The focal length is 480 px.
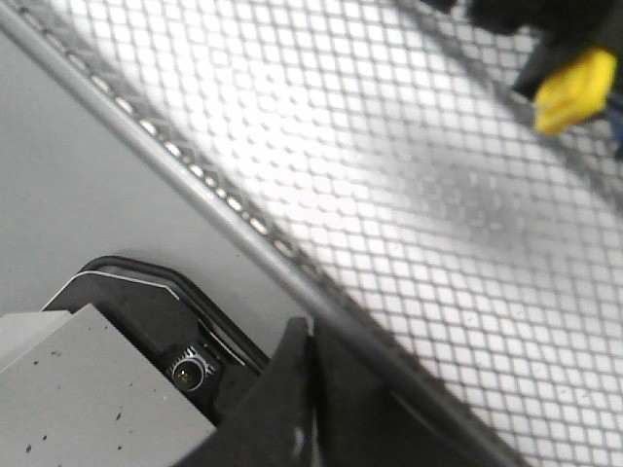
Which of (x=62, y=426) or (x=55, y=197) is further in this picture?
(x=55, y=197)

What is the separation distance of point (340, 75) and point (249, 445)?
0.148 metres

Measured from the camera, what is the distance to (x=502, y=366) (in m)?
0.179

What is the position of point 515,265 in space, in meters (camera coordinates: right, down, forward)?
(0.079, 0.016, 0.183)

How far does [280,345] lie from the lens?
9.7 cm

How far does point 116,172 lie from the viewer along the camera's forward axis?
91.4 cm

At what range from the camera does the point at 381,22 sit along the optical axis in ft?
0.611

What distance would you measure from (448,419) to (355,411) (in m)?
0.118

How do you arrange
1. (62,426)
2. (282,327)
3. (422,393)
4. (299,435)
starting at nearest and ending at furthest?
1. (299,435)
2. (422,393)
3. (62,426)
4. (282,327)

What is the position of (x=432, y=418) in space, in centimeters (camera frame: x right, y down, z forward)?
(4.5, 7.1, 17.4)

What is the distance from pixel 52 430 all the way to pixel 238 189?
0.520m

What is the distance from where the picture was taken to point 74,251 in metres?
0.913

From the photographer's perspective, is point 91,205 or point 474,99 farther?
point 91,205

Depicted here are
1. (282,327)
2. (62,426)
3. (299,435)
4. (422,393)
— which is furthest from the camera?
(282,327)

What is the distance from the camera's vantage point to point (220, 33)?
18.3 centimetres

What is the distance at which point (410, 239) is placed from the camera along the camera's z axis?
0.182 metres

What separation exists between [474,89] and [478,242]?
5.9cm

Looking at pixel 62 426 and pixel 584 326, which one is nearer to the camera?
pixel 584 326

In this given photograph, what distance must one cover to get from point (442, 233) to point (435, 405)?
62 mm

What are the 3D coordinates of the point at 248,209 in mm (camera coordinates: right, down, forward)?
(-22, -5, 180)

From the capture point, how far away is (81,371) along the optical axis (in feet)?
2.053

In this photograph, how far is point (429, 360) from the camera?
7.04 inches

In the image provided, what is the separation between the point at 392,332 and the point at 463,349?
0.089ft
